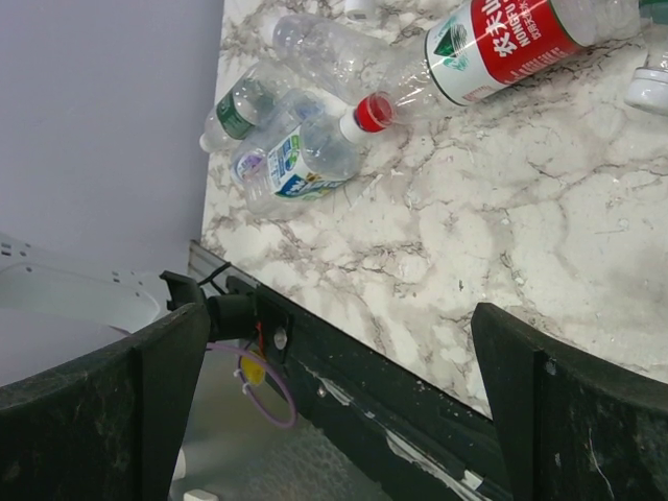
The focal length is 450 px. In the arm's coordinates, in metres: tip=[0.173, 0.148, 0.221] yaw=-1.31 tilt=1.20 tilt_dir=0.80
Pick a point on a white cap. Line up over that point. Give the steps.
White cap: at (660, 93)
Going straight down, the gripper lands at: (615, 292)
Gap right in the image ≈ 0.043 m
Gap up in the image ≈ 0.100 m
Image right, in the arm's axes = (cos(yaw), sin(yaw)) = (cos(-1.31), sin(-1.31)) = (0.258, -0.966)
Image up, in the arm's axes = (-sin(yaw), cos(yaw)) = (0.966, 0.258)
Move = gap right × image right + gap up × image up = 0.043 × (0.258, -0.966) + 0.100 × (0.966, 0.258) = (0.108, -0.016) m
Goal = tip + move = (0.173, 0.148) + (0.108, -0.016) = (0.281, 0.132) m
Length of the move = √(0.108² + (-0.016)²) = 0.109 m
Lined up before the move (within 0.02 m)? 0.109 ≥ 0.02, so no
